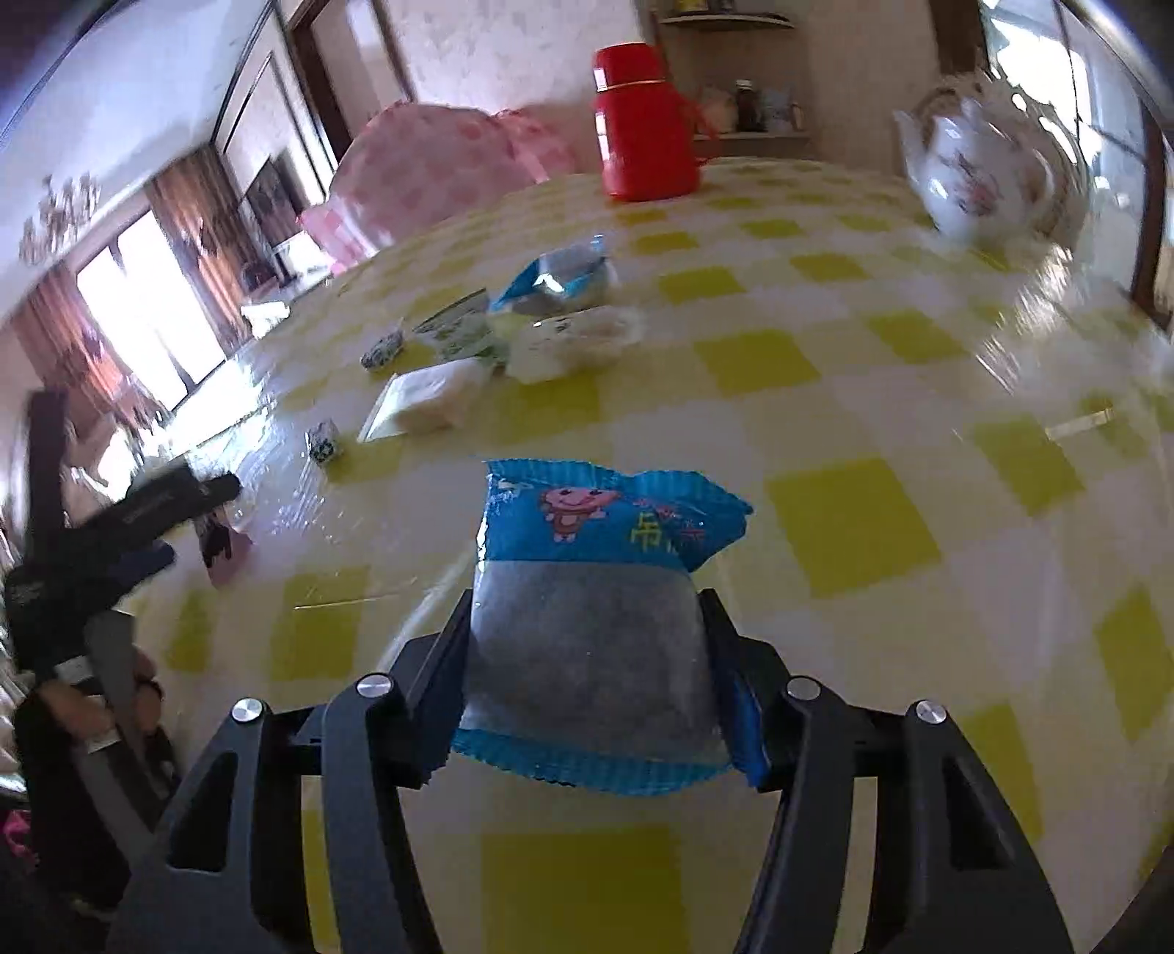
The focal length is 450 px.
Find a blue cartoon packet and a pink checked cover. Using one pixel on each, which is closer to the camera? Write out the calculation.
Blue cartoon packet: at (588, 664), depth ≈ 8.7 cm
Pink checked cover: at (417, 166), depth ≈ 92.5 cm
Comparison: 8.7 < 92.5
Closer to the camera: blue cartoon packet
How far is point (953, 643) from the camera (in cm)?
10.5
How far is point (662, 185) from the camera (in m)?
0.49
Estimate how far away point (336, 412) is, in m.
0.29
